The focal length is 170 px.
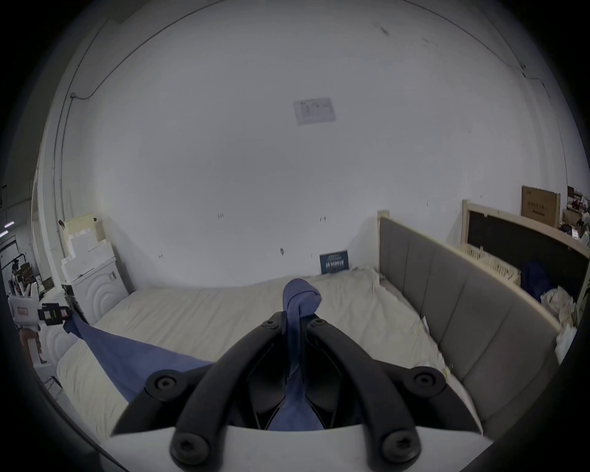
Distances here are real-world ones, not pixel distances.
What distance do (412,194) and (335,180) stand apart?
1.705 feet

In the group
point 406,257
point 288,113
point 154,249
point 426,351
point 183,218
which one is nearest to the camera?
point 426,351

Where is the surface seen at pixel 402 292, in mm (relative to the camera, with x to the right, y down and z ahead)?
(461, 240, 640)

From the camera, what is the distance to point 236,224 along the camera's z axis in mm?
1017

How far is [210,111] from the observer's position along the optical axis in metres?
0.82

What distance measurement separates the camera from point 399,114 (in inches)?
31.05

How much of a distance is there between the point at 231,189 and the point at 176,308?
808mm

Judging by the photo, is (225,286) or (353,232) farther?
(225,286)

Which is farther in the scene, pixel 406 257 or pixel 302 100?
pixel 302 100

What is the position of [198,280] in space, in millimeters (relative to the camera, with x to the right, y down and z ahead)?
(-713, 320, 1131)

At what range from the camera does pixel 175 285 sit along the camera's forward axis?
45.65 inches

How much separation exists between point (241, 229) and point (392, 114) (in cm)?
118.6

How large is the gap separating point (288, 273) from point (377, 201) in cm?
70.4

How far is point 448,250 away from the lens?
0.38 m

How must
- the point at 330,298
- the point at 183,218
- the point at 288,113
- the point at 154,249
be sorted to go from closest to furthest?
the point at 330,298, the point at 288,113, the point at 183,218, the point at 154,249

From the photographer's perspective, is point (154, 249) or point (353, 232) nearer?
point (353, 232)

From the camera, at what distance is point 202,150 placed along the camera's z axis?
2.938 ft

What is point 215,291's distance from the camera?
40.75 inches

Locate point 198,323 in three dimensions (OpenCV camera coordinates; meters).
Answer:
(-0.480, 0.432, 0.718)

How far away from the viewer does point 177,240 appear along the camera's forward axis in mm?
1058

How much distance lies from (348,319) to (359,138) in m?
0.93

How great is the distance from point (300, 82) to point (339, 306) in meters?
1.23

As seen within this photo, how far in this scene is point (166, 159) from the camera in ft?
2.97
